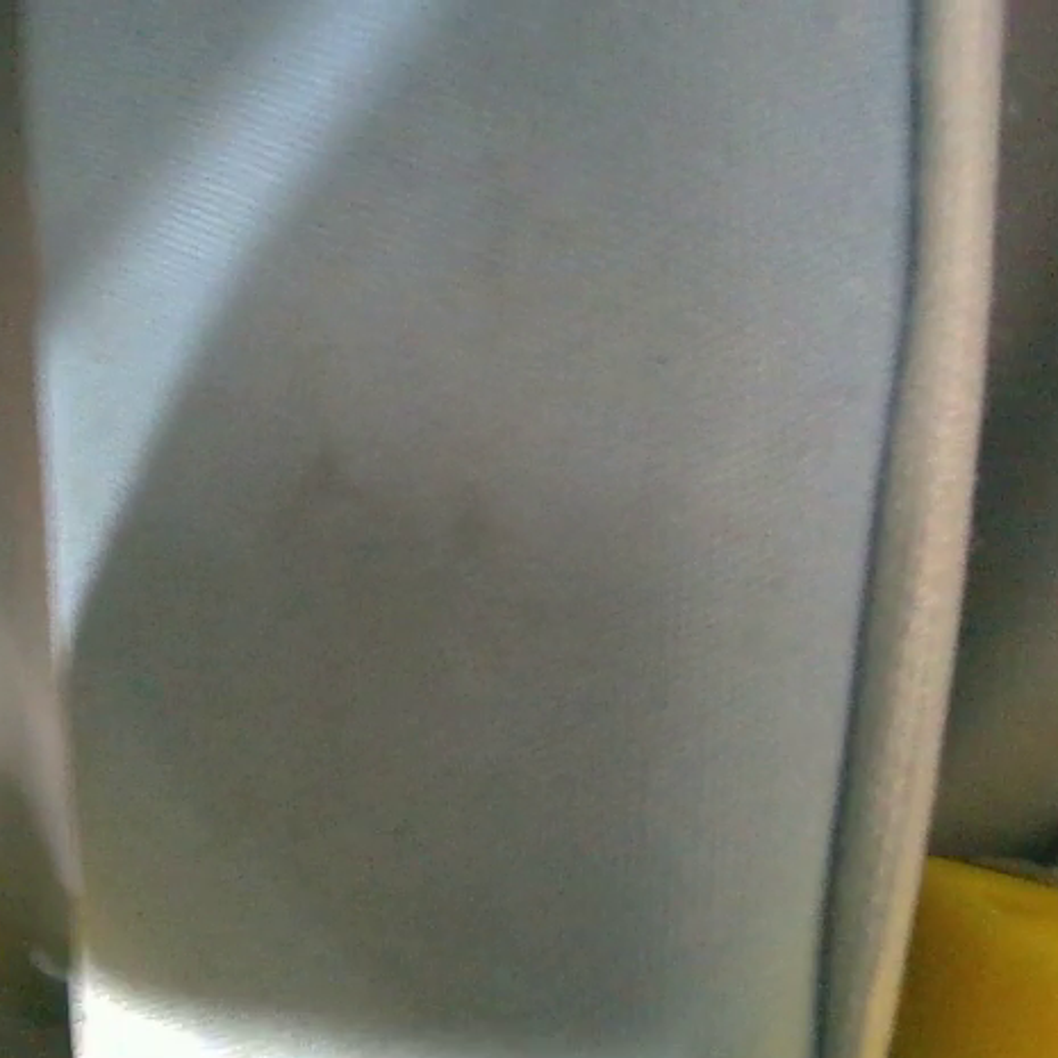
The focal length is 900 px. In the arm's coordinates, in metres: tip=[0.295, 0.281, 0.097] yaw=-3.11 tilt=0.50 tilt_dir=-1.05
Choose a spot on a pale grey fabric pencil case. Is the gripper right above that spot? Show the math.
Pale grey fabric pencil case: at (465, 501)
Spot straight below the gripper: (424, 899)
Error right in the image ≈ 0.007 m
Error up in the image ≈ 0.041 m
Image right, in the arm's axes = (cos(yaw), sin(yaw)) = (cos(-3.11), sin(-3.11)) = (-1.000, -0.032)
Image up, in the arm's axes = (-sin(yaw), cos(yaw)) = (0.032, -1.000)
Move = error right * image right + error up * image up = 0.007 * (-1.000, -0.032) + 0.041 * (0.032, -1.000) = (-0.006, -0.041) m
Goal = tip + move = (0.295, 0.281) + (-0.006, -0.041) = (0.289, 0.240) m
Length of the move = sqrt((-0.006)^2 + (-0.041)^2) = 0.041 m
Lined up (within 0.02 m)? 0.041 >= 0.02, so no
